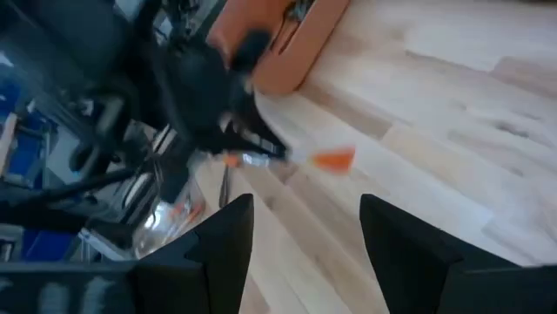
Question: Can you tell how far the spot at (245, 70) is from the camera? Answer in a sentence.
Answer: The distance between the lens and the spot at (245, 70) is 10.6 in.

Question: What is the depth value of the spot at (397, 120)? Answer in a sentence.
Answer: In camera coordinates, the spot at (397, 120) has a depth of 14.4 in.

Question: Range to the spot at (452, 74)? Answer in a sentence.
Answer: The distance from the camera to the spot at (452, 74) is 13.5 in.

Question: What distance is there between the spot at (397, 120) and the spot at (245, 70)? Answer in a sentence.
Answer: From the spot at (397, 120) to the spot at (245, 70) it is 8.3 in.

Question: Using depth, how far is the spot at (171, 93) from the spot at (452, 74)? Answer in a sentence.
Answer: As the crow flies, the spot at (171, 93) to the spot at (452, 74) is 12.8 in.

Question: The spot at (70, 175) and the spot at (337, 260): which one is nearer to the camera? Answer in a sentence.
Answer: Between the spot at (70, 175) and the spot at (337, 260), the one that comes first in depth is the spot at (337, 260).

Question: What's the front-to-back distance from the spot at (171, 93) to the spot at (378, 113), relative to the camera? Answer in a sentence.
Answer: With the spot at (171, 93) set to zero depth, the spot at (378, 113) sits at 7.1 in.

